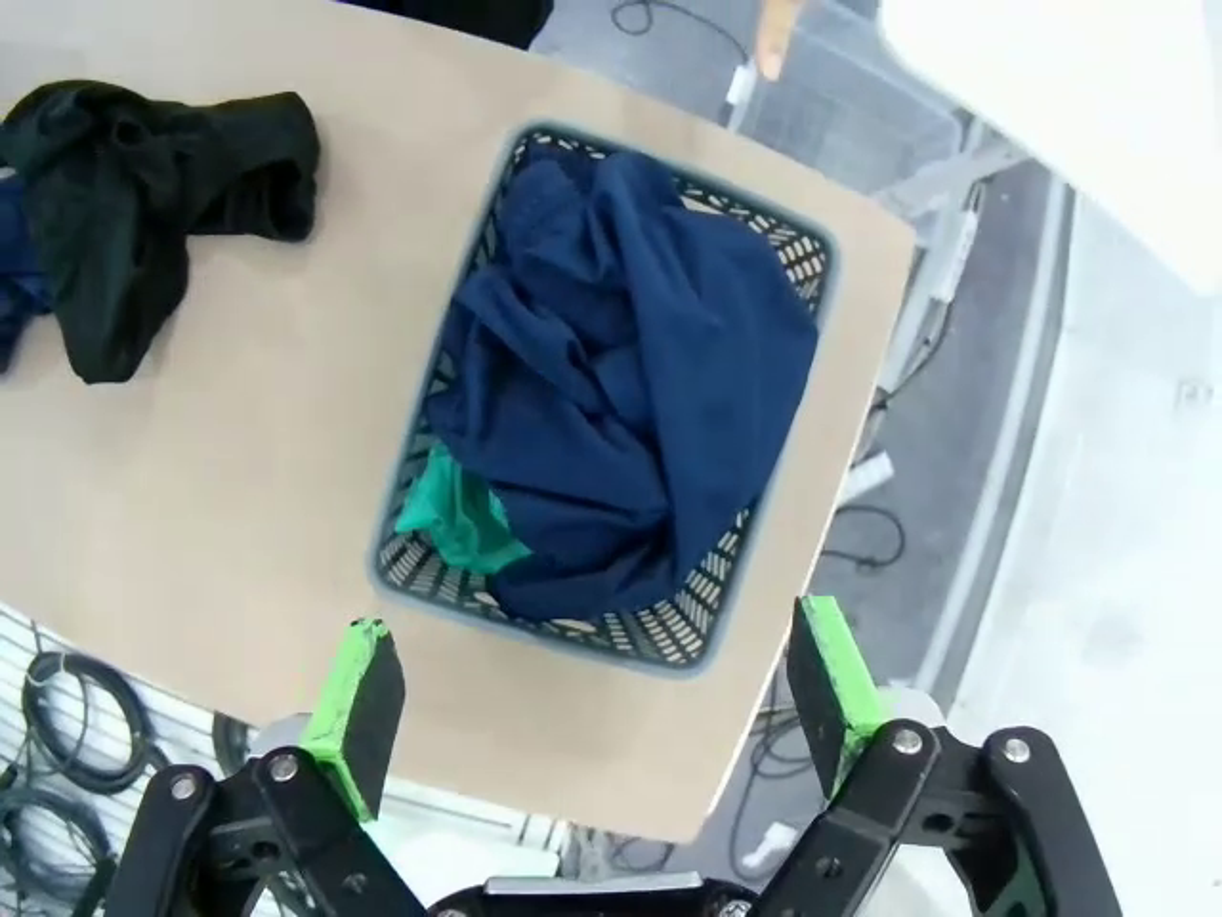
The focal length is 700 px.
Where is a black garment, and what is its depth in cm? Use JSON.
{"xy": [125, 172], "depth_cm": 37.4}
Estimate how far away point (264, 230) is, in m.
0.449
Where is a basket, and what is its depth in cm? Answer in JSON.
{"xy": [673, 635], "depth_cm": 47.1}
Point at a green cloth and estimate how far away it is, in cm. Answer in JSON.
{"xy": [451, 505], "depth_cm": 42.1}
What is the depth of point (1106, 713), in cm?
107.0
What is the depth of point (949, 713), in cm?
151.6
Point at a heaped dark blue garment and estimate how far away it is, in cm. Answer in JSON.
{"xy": [631, 348], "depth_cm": 32.4}
